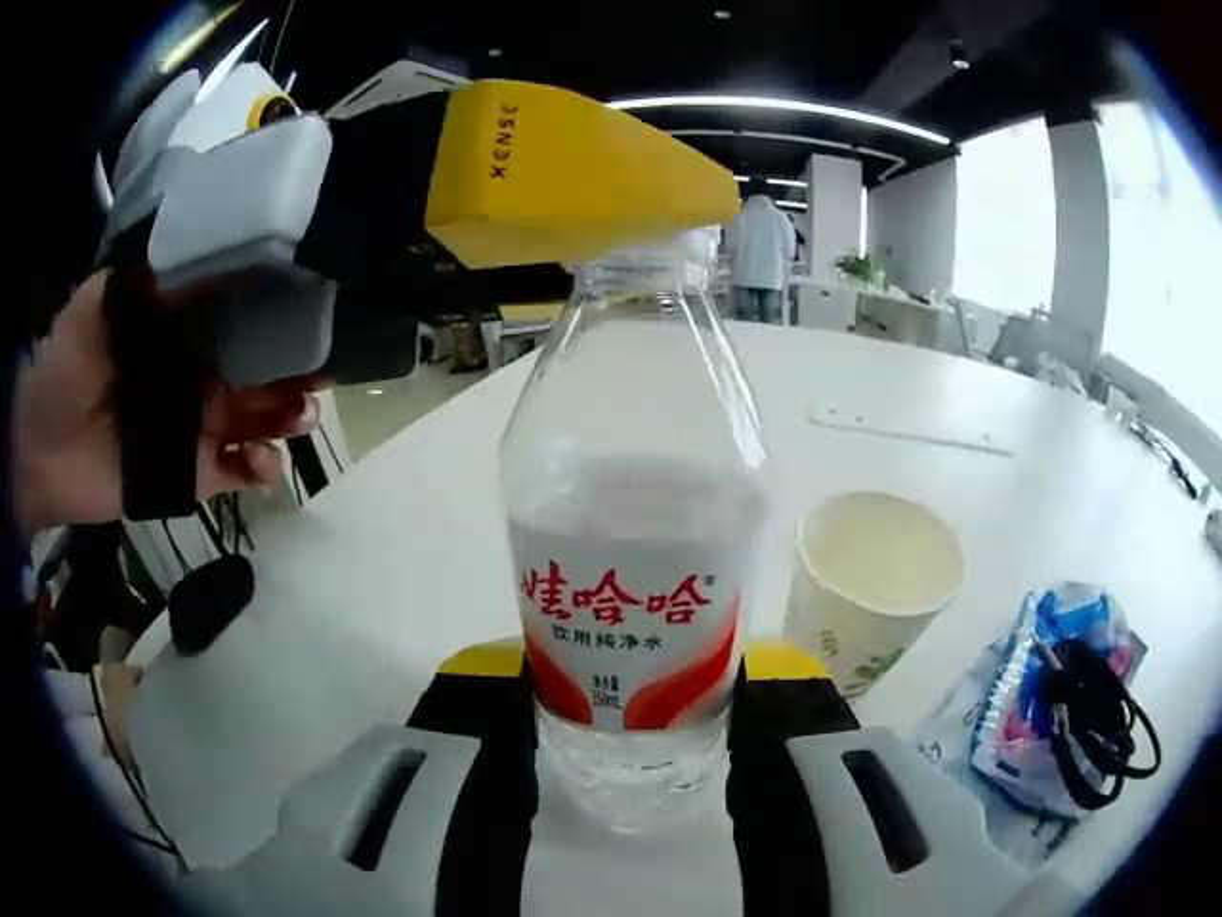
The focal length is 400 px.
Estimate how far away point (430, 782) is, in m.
0.043
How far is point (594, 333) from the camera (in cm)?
6.1
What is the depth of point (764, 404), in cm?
44.5
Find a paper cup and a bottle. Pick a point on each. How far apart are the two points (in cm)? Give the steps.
Paper cup: at (881, 558), depth: about 14.7 cm
Bottle: at (634, 444), depth: about 5.8 cm
Offset in the image plane: about 11.6 cm
Depth offset = 14.7 - 5.8 = 8.9 cm
Total distance = sqrt(offset in the image plane^2 + depth offset^2) = sqrt(11.6^2 + 8.9^2) = 14.6 cm
